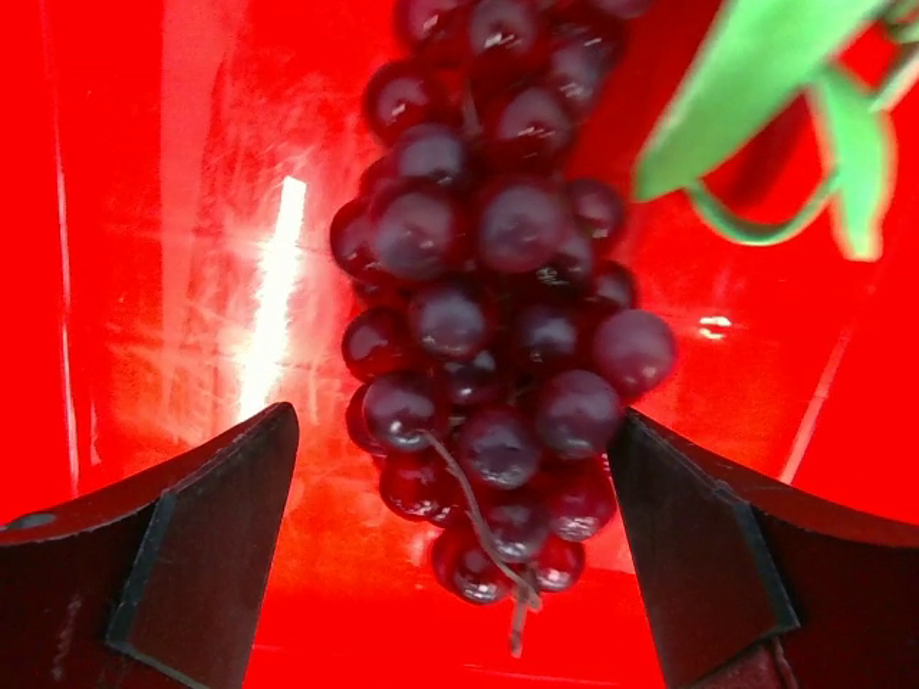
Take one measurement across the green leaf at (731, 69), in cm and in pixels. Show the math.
Real size ≈ 2.0 cm
Edges: (705, 44), (775, 112)
Apparent size = √((775 − 705)² + (112 − 44)²) = 98 px
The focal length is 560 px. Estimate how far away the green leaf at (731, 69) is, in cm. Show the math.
Depth = focal length × real size ÷ apparent size = 560 × 2.0 ÷ 98 = 11.4 cm
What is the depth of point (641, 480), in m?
0.125
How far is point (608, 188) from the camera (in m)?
0.141
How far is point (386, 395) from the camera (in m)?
0.131
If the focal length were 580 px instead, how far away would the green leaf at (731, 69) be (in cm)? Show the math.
Depth = focal length × real size ÷ apparent size = 580 × 2.0 ÷ 98 = 11.8 cm
